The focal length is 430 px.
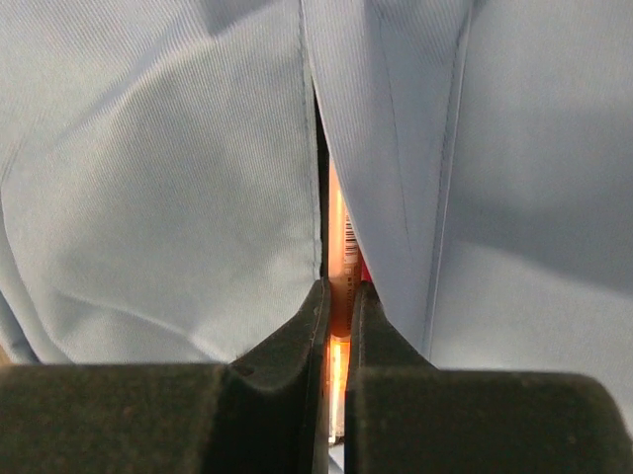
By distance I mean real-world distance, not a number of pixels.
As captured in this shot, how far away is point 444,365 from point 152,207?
12.1 cm

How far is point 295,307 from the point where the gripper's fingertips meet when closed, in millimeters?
40

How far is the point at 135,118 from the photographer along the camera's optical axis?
13.3 cm

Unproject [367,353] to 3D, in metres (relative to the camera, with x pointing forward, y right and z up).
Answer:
(0.083, 0.010, -0.023)

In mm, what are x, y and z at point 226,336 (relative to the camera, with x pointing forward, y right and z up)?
(196, -39, -44)

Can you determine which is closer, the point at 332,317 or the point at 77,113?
the point at 332,317

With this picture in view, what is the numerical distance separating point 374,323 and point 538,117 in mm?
70

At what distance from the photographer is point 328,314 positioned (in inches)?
4.25

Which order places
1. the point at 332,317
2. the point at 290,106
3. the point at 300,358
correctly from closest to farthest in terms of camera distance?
1. the point at 300,358
2. the point at 332,317
3. the point at 290,106

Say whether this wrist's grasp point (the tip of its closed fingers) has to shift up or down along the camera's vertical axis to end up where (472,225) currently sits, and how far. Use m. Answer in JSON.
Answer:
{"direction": "up", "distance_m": 0.022}

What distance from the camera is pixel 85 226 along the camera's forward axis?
160mm

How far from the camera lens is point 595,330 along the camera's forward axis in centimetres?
12.6

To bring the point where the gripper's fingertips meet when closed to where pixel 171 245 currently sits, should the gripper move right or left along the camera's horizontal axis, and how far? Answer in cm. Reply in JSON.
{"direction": "left", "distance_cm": 6.5}

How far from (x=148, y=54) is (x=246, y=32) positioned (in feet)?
0.099

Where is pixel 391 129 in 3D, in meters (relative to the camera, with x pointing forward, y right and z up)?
(0.118, 0.021, 0.030)

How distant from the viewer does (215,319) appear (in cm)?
19.4

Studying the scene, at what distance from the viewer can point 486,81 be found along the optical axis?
0.111 m

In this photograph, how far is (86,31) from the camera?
5.19 inches

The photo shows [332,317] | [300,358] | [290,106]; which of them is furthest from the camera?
[290,106]

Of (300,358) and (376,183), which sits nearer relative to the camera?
(300,358)

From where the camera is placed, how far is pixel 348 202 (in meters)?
0.120

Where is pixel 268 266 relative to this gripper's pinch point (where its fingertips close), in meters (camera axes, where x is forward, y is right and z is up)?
(0.025, -0.030, 0.006)

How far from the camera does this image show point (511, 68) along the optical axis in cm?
10.7

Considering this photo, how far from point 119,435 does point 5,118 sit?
0.548ft

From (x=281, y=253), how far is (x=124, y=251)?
0.192 ft

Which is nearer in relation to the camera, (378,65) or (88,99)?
(378,65)

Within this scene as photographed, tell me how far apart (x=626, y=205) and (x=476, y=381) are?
0.105 metres
